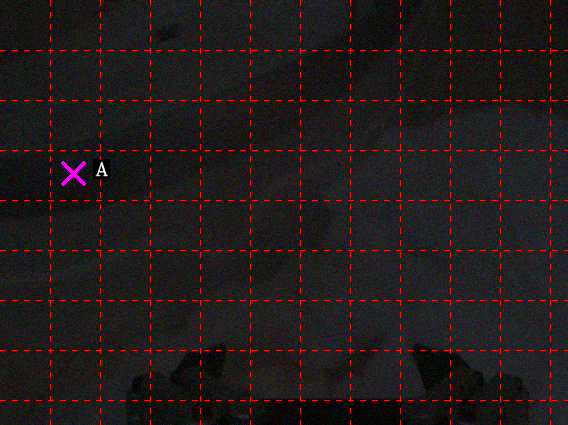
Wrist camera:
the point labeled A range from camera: 362 mm
